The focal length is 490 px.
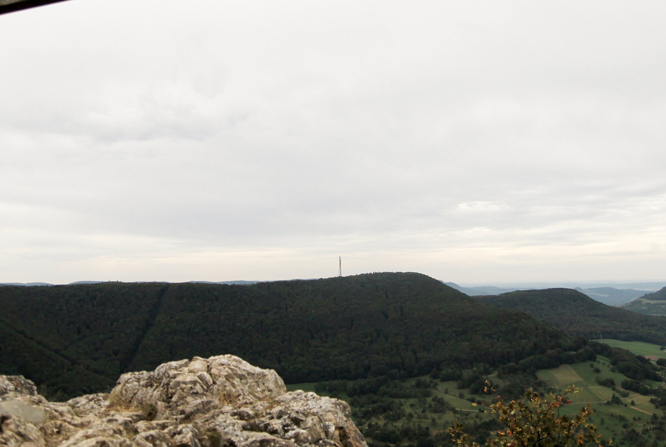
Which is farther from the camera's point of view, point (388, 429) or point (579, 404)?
point (579, 404)

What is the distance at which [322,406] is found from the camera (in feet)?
26.9

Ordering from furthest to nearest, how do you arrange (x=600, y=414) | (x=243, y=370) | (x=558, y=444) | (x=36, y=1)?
1. (x=600, y=414)
2. (x=558, y=444)
3. (x=243, y=370)
4. (x=36, y=1)

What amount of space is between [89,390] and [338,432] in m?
45.3

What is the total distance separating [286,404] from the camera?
8.21 metres

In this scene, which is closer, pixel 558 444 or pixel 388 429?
pixel 558 444

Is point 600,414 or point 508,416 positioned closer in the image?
point 508,416

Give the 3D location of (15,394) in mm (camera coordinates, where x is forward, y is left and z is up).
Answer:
(8524, 5075, -2705)

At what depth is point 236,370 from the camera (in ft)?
31.3

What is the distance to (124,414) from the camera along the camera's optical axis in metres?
8.15

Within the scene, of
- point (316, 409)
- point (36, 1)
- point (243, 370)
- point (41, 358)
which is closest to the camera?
point (36, 1)

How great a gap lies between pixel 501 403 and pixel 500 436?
2.70 feet

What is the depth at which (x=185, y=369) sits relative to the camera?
30.8 ft

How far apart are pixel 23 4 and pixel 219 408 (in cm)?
625

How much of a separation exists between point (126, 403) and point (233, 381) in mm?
1772

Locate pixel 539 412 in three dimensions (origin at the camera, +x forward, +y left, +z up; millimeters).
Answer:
(13211, -5518, -4989)

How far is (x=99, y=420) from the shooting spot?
7326 mm

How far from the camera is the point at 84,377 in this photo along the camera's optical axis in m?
52.6

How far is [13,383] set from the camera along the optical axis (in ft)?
29.9

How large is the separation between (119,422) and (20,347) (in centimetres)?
5954

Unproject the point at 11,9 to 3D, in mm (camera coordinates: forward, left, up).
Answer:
(6072, 3883, 2612)

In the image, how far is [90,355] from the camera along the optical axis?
258 feet

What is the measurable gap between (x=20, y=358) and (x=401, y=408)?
53.1 m
